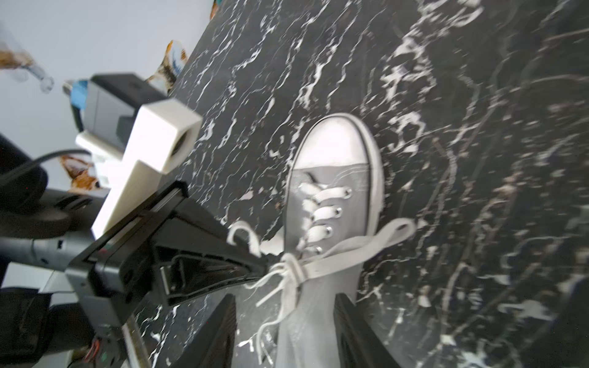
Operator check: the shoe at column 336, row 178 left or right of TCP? Right, I think.
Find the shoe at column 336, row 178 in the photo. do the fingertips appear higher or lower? The fingertips are lower in the photo.
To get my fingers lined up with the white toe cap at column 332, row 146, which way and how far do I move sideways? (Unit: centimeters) Estimate: 3.5 cm to the right.
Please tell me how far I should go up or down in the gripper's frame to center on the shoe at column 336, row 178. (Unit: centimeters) You need 1.8 cm up.
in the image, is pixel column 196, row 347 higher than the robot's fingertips No.
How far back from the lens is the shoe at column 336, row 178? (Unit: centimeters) I'd estimate 16.8 cm.
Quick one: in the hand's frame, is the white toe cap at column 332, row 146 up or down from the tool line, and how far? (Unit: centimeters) Shift 3.6 cm up.
